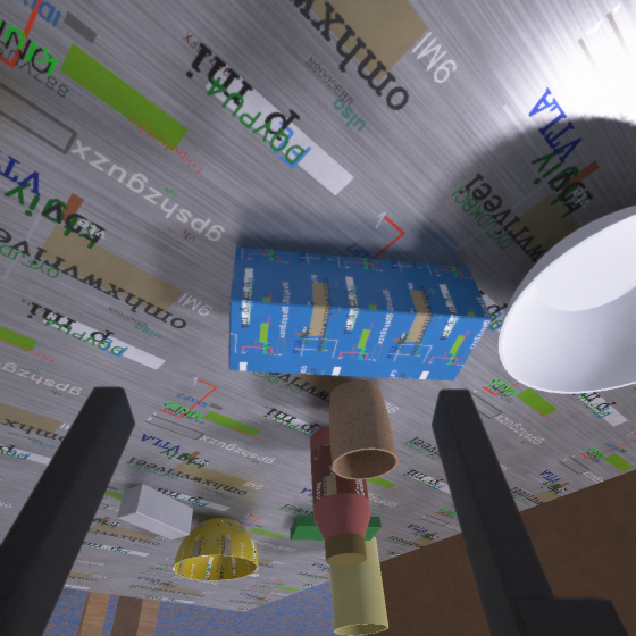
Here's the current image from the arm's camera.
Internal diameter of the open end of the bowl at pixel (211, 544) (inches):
3
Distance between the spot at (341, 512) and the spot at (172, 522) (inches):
8
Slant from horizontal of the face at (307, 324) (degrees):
0
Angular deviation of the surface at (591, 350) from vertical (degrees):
43
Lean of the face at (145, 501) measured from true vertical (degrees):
0
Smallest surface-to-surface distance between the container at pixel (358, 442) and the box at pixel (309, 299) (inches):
2
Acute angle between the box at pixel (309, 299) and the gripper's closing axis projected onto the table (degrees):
8
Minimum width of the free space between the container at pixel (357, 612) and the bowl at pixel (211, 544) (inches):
4
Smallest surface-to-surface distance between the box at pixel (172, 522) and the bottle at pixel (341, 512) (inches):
7
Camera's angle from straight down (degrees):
45
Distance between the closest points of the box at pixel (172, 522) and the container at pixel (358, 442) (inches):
9
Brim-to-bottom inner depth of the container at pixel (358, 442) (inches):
2
